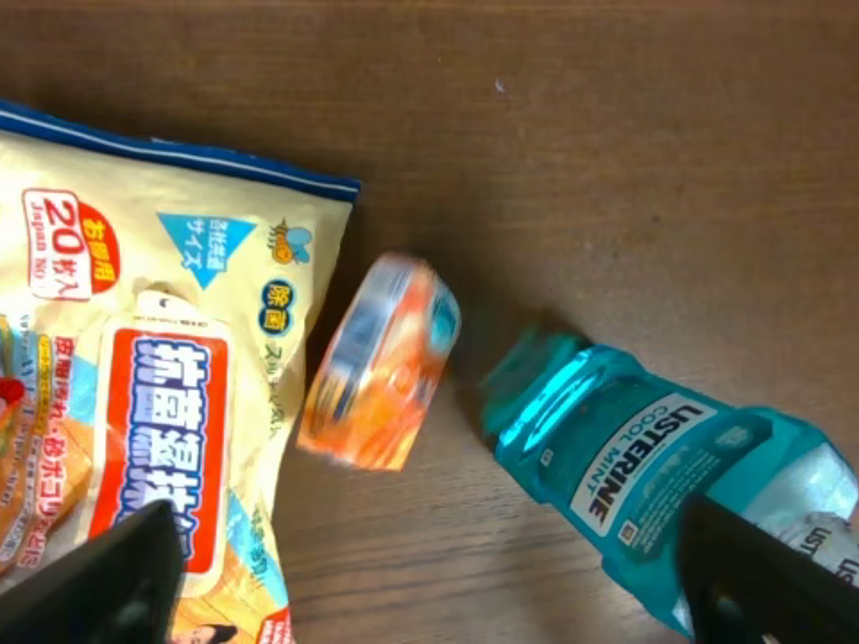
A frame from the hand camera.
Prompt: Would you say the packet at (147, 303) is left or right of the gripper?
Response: left

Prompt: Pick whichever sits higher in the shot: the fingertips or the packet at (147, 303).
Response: the packet at (147, 303)

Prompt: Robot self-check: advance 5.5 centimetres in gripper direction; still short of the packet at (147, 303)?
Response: yes

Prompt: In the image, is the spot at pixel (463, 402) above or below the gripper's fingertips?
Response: above

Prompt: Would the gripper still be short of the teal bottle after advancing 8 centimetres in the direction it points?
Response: yes

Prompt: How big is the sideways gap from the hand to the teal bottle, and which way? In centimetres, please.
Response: right 7 centimetres

